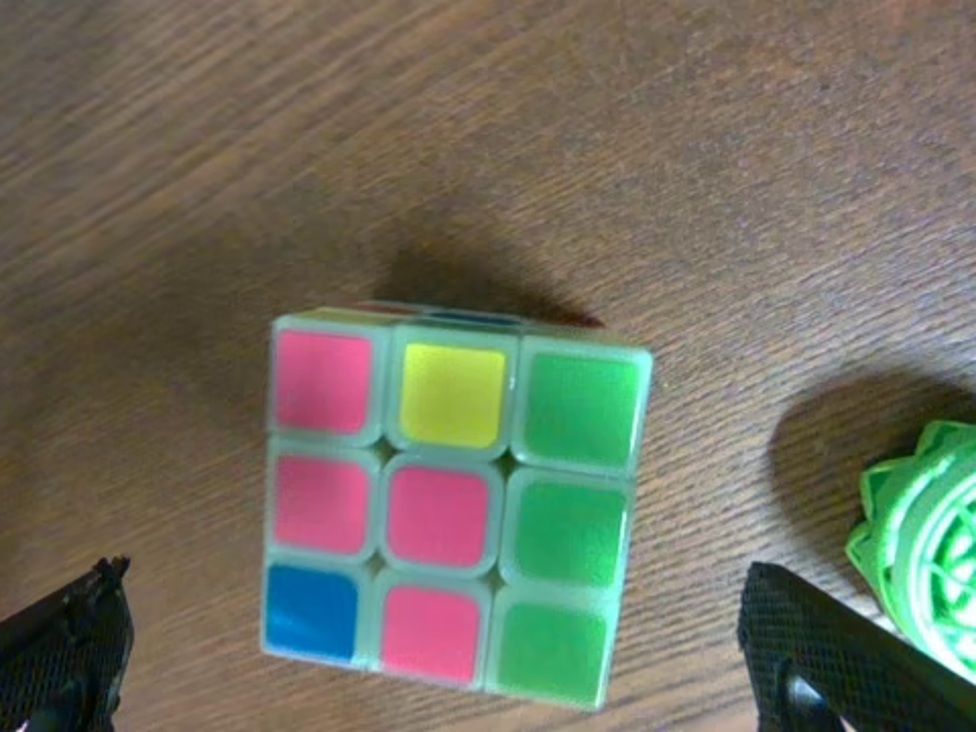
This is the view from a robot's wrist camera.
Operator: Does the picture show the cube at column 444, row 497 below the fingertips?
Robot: No
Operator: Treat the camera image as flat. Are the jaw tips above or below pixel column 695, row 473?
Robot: Below
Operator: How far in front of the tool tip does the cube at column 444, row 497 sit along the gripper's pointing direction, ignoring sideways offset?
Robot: 0.011 m
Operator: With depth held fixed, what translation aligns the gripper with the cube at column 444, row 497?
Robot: Right by 0.004 m, up by 0.011 m
